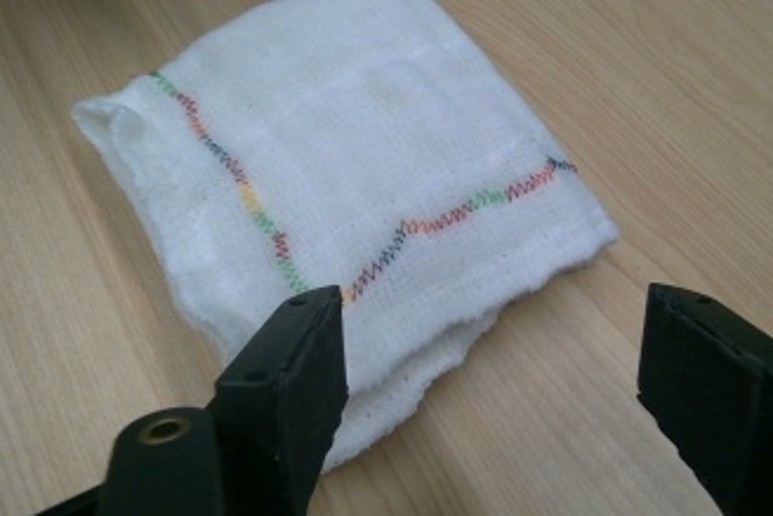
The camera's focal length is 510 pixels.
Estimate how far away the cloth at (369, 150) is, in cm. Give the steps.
Physical span ≈ 12.8 cm
Opposite edges: (181, 312), (482, 55)
Span in pixels = sqrt((482 - 181)^2 + (312 - 55)^2) = 396 px
Depth = focal length * physical span / span in pixels = 510 * 12.8 / 396 = 16.5 cm
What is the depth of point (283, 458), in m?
0.069
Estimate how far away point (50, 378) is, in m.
0.142
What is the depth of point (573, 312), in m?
0.176
